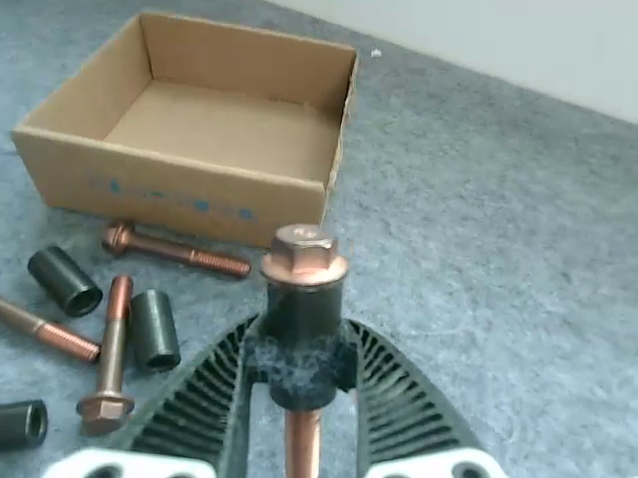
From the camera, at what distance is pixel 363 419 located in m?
0.09

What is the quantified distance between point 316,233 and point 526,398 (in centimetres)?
16.3

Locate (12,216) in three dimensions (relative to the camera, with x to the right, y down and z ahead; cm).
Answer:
(-17.4, -1.3, 24.6)

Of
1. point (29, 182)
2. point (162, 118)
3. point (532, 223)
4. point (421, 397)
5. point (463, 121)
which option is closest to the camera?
point (421, 397)

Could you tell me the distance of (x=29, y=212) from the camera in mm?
249

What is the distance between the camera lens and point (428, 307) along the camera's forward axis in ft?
0.79

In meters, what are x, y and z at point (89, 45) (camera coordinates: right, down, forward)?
(-0.201, -0.162, 0.375)

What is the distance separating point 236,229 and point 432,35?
0.30 meters

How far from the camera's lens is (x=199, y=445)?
7.9cm

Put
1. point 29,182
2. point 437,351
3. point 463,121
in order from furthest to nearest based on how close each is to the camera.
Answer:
point 463,121 → point 29,182 → point 437,351

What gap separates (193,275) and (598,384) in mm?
210

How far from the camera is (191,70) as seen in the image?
13.20 inches

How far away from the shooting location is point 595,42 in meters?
0.37

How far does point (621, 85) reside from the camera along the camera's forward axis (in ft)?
1.26

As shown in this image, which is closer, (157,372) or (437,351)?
(157,372)

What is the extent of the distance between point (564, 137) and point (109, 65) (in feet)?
1.12

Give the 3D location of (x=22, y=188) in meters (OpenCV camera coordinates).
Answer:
(-0.178, -0.029, 0.261)

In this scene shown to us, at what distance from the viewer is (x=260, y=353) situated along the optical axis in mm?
106

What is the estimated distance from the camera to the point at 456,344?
0.23 metres

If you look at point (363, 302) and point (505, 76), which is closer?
point (363, 302)

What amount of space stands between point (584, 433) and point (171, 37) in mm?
343

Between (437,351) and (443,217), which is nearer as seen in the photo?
(437,351)

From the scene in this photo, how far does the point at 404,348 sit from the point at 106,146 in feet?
0.56
